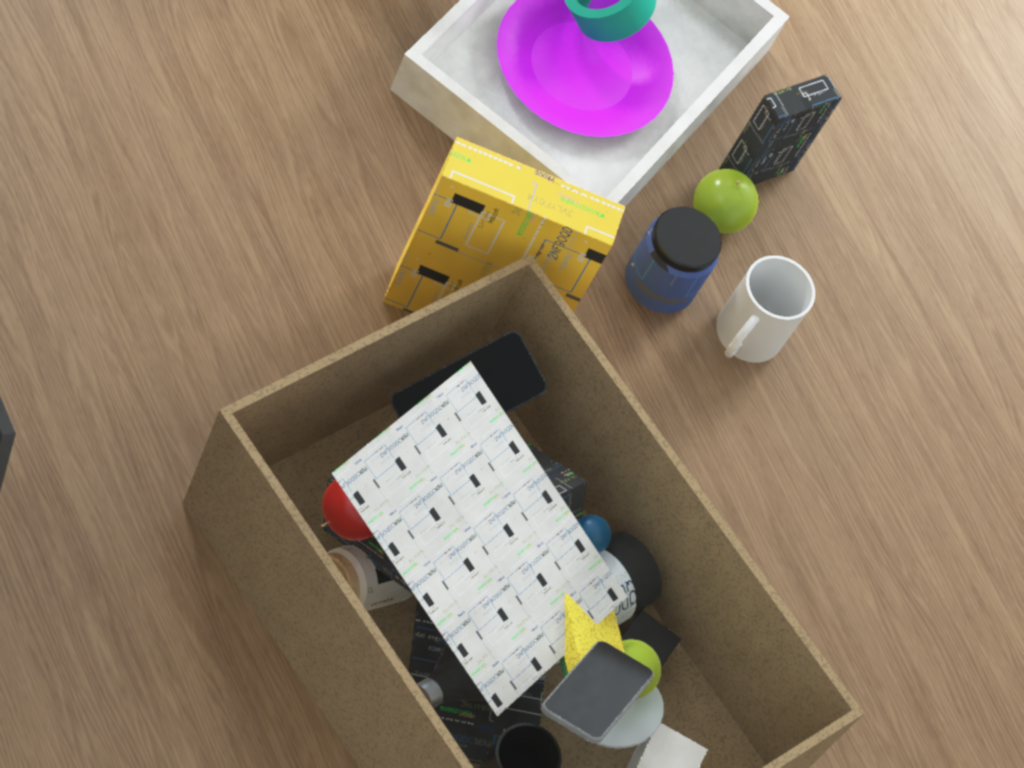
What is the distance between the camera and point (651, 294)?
10.858 feet

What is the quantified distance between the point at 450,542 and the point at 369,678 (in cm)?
15.8

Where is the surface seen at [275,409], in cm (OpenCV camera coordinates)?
(-24.3, 2.6, 295.6)

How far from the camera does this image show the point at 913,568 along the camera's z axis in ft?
10.740

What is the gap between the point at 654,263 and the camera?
128.68 inches

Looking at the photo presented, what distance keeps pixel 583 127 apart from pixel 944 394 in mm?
531

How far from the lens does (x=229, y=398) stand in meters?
3.140

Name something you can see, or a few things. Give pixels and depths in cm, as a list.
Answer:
- mug [765, 309]: 338.0 cm
- plate [583, 70]: 346.8 cm

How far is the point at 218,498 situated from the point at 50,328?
11.85 inches

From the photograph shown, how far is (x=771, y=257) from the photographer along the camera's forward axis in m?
3.291

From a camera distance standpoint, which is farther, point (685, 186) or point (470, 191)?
point (685, 186)

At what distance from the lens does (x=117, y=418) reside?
10.146 ft

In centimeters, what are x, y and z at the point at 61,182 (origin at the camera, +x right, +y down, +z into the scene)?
(-50.3, -22.5, 321.0)

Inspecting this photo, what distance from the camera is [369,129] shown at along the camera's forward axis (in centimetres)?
335.3

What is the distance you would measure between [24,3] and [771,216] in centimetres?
91.5

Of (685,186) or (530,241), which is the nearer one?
(530,241)

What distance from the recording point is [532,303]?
3089mm

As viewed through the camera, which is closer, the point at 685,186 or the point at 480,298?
the point at 480,298
